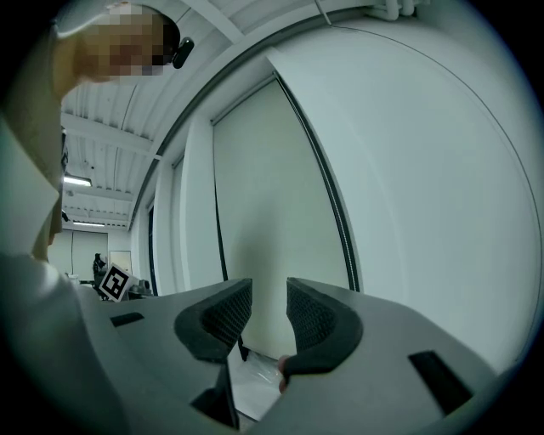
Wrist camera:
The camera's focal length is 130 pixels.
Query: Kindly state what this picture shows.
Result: The picture shows a gripper with two dark fingertips facing a tall, pale panel in a white room, with a person at the left whose face is pixelated.
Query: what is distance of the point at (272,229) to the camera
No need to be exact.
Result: 66 centimeters
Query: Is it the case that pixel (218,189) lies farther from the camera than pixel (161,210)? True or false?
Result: false
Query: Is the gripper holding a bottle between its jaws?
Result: No, it is not.
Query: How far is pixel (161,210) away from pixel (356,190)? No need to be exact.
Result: 181 centimeters
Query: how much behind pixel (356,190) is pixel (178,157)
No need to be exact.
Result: 114 centimeters
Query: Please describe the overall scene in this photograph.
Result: The photograph is a wide-angle view from behind a two-jawed gripper with dark, textured fingertips, set in an indoor space with pale walls and a white, beamed ceiling. A person with a pixelated face and light clothing leans in at the left, and a tall, pale panel with dark edges stands straight ahead. A black-and-white square marker and some indistinct equipment are visible in the background at the left.
